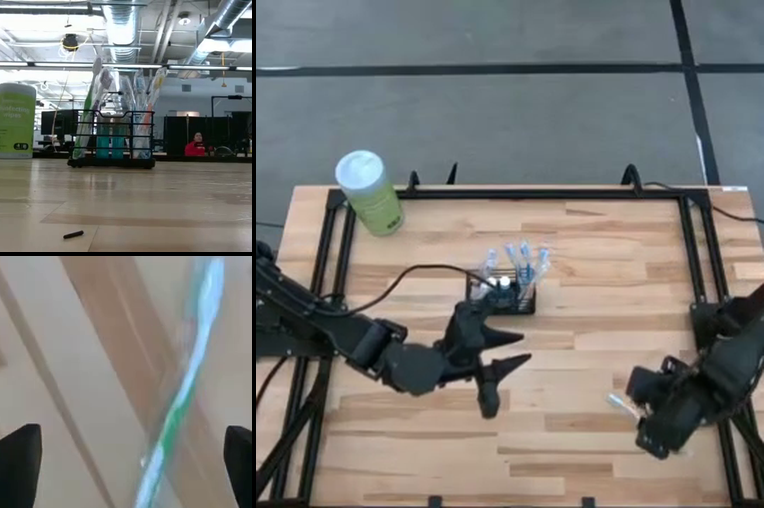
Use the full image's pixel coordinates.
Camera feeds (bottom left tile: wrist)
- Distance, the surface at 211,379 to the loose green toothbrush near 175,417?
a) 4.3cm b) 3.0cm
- b)
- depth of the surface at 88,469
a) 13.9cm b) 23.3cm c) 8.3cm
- b)
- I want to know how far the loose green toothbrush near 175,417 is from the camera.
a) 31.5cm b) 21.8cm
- b)
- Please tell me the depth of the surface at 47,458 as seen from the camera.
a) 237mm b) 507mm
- a)
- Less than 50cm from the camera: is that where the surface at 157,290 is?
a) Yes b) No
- a)
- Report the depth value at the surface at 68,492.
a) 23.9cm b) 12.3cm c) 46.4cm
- a)
